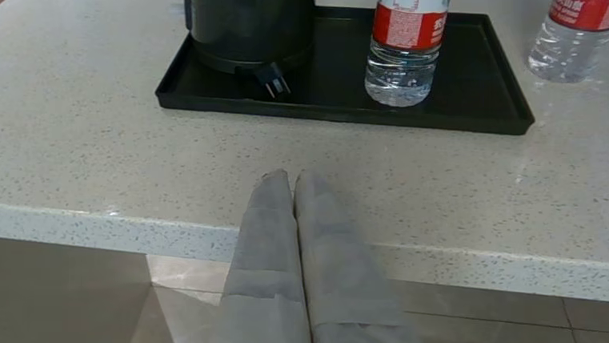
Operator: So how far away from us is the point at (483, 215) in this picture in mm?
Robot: 416
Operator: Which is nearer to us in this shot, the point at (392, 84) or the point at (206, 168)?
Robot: point at (206, 168)
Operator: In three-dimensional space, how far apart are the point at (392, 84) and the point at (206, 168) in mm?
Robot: 197
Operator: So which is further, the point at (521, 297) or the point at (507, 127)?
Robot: point at (521, 297)
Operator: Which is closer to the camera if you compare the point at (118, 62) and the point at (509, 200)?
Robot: point at (509, 200)
